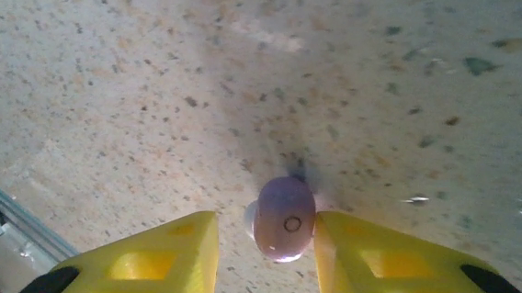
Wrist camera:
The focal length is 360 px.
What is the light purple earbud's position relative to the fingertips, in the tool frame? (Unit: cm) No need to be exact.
right by 1 centimetre, up by 1 centimetre, back by 0 centimetres
